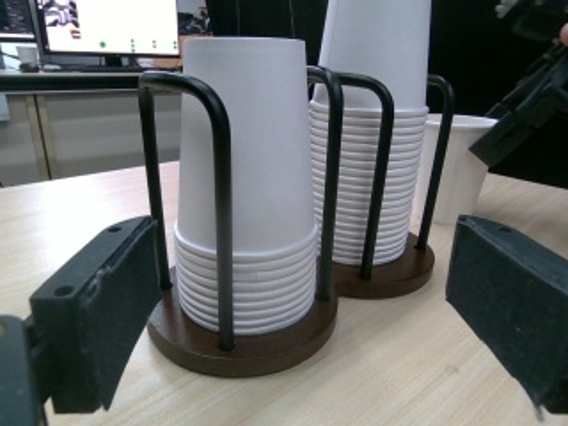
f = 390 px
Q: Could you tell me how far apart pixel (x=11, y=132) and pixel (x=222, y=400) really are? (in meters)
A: About 1.594 m.
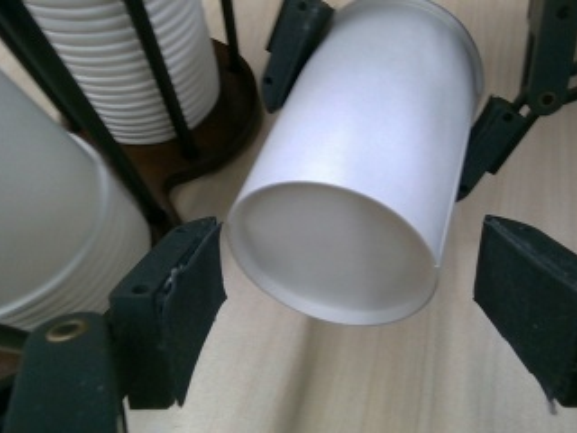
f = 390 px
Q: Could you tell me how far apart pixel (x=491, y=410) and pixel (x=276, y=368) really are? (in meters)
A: About 0.090 m.
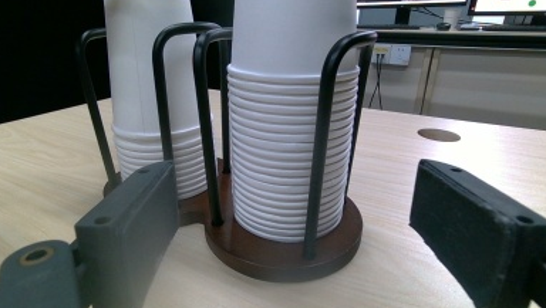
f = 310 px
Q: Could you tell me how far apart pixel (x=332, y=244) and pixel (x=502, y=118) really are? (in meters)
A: About 1.576 m.
